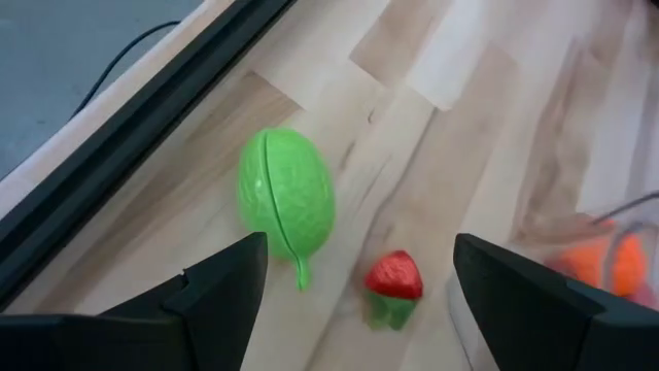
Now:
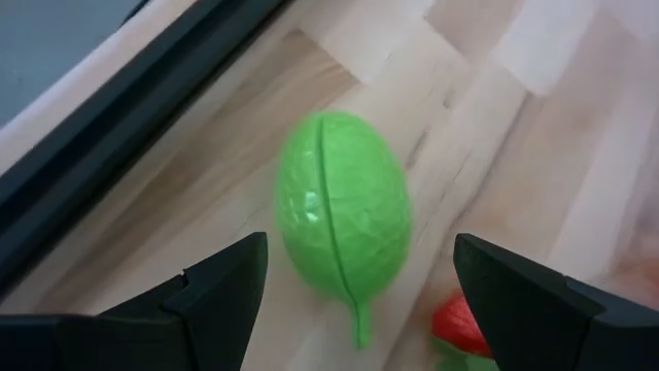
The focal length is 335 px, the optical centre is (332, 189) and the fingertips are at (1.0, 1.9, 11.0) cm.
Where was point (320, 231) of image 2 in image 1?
[266, 205]
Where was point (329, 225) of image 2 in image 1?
[272, 201]
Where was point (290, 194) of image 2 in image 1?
[245, 182]
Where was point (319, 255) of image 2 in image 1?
[266, 221]
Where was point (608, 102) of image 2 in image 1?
[500, 112]
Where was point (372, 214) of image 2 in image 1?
[301, 192]
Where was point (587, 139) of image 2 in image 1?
[486, 140]
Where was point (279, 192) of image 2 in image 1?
[239, 183]
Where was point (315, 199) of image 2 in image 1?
[261, 183]
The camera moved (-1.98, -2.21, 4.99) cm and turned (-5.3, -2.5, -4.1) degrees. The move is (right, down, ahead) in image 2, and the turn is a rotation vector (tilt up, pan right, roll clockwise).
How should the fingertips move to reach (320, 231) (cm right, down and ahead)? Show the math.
Match in image 1: (266, 205)
Lens distortion: small
With the camera's turn undone = (266, 205) rotated by (5.3, 2.5, 4.1) degrees = (281, 170)
Disparity in y = 170 − 231 = -61 px
Pixels from centre = 170 − 189 = -19 px
Depth = (focal length × move down − pixels from centre × move ahead) / disparity = (335 × (-2.21) − (-19) × 4.99) / (-61) = (-740.35 − (-94.81)) / (-61) = -645.54 / (-61) = 10.6 cm
Right of the camera = (x − centre x) × depth / focal length = (320 − 332) × 10.6 / 335 = -0.4 cm
Down from the camera = (y − centre y) × depth / focal length = (231 − 189) × 10.6 / 335 = 1.3 cm
Offset = (right, down, depth) − fingertips = (-0.4, 1.3, 10.6) − (1.0, 1.9, 11.0) = (-1.4, -0.6, -0.4) cm
Between the fingers? yes
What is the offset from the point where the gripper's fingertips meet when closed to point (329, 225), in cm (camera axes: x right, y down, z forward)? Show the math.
Match in image 1: (272, 201)
Lens distortion: small
With the camera's turn undone = (272, 201) rotated by (5.3, 2.5, 4.1) degrees = (287, 166)
Disparity in y = 166 − 225 = -59 px
Pixels from centre = 166 − 189 = -23 px
Depth = (focal length × move down − pixels from centre × move ahead) / disparity = (335 × (-2.21) − (-23) × 4.99) / (-59) = (-740.35 − (-114.77)) / (-59) = -625.58 / (-59) = 10.6 cm
Right of the camera = (x − centre x) × depth / focal length = (329 − 332) × 10.6 / 335 = -0.1 cm
Down from the camera = (y − centre y) × depth / focal length = (225 − 189) × 10.6 / 335 = 1.1 cm
Offset = (right, down, depth) − fingertips = (-0.1, 1.1, 10.6) − (1.0, 1.9, 11.0) = (-1.1, -0.8, -0.4) cm
Between the fingers? yes
